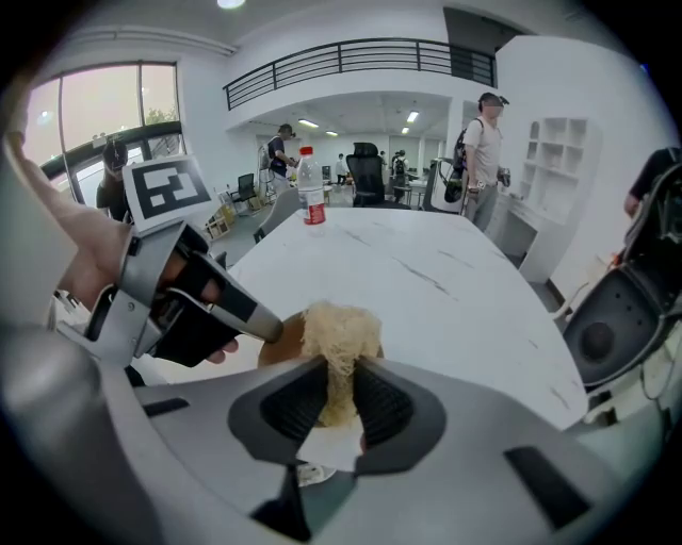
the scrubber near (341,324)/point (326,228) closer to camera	the scrubber near (341,324)
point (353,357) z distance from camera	97 millimetres
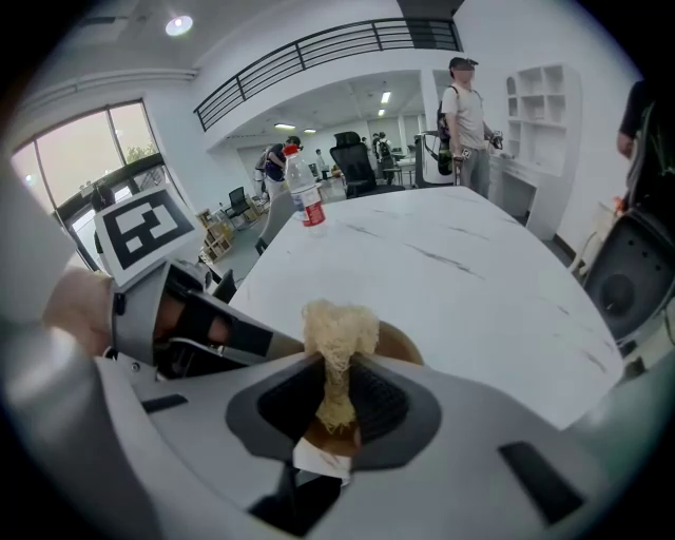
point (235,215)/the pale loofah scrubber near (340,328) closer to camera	the pale loofah scrubber near (340,328)
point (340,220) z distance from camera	458 millimetres
